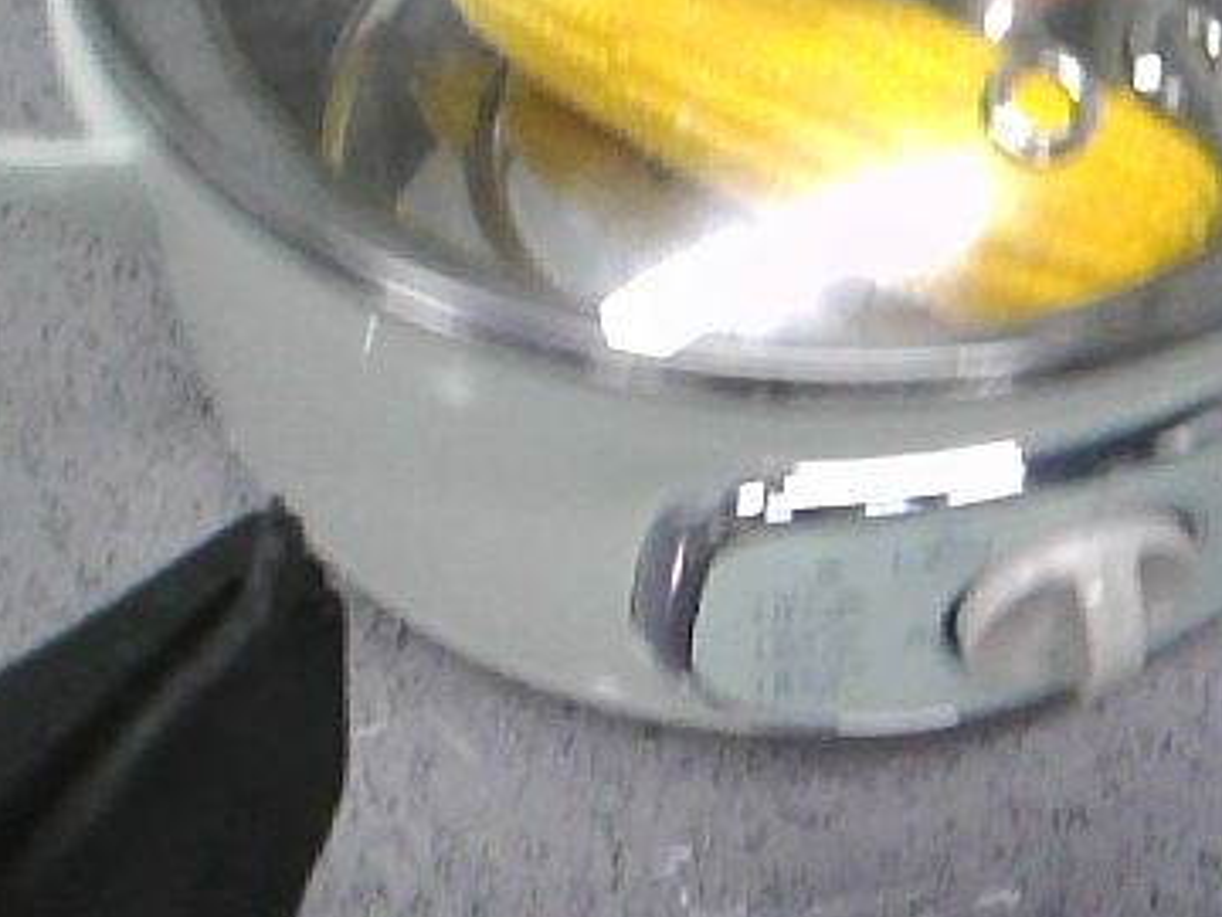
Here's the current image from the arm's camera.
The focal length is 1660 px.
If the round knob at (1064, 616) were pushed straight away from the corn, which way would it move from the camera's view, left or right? Right
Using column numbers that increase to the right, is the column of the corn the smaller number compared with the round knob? Yes
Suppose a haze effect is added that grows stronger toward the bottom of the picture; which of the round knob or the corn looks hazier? The round knob
